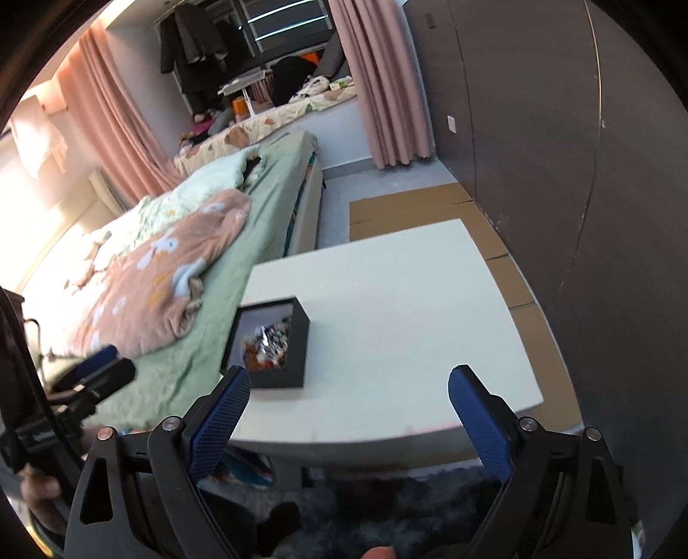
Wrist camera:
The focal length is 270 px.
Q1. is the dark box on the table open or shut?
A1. It's open, with small items visible inside.

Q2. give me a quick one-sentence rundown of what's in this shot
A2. A bedroom seen through a fisheye lens, with a white table holding a dark box of small mixed items, a bed with green and pink bedding on the left, pink curtains at the back and dark panels on the right.

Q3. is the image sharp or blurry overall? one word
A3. Blurry

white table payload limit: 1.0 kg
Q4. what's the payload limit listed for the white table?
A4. The listed payload limit is 1.0 kg.

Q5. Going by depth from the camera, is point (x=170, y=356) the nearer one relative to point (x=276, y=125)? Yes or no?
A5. Yes.

